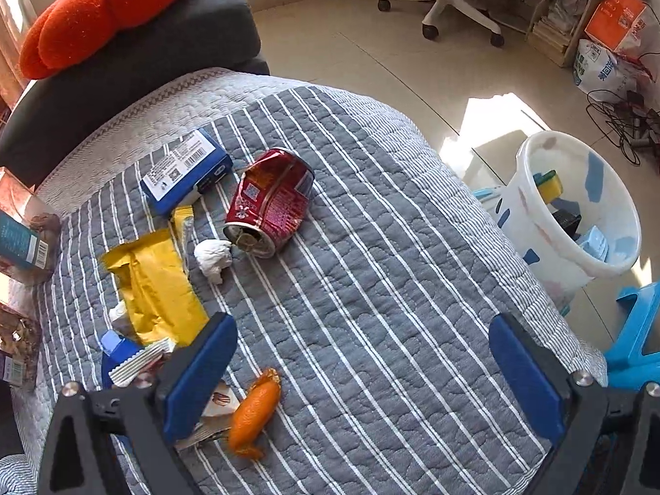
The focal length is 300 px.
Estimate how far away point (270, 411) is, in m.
0.179
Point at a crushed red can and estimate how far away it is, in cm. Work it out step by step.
Location: (270, 202)
Edges: (250, 255), (291, 152)
Size in the image = √((291 − 250)² + (255 − 152)²) = 111 px
Actual size ≈ 9.3 cm
Depth = focal length × actual size ÷ size in the image = 300 × 9.3 ÷ 111 = 25.1 cm
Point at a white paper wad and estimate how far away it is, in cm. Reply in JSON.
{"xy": [213, 259], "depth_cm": 22.9}
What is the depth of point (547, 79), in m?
0.935
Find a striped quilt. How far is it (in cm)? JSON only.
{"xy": [375, 265], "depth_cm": 25.3}
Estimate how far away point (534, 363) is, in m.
0.075
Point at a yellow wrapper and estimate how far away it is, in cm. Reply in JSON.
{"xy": [152, 285], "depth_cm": 18.9}
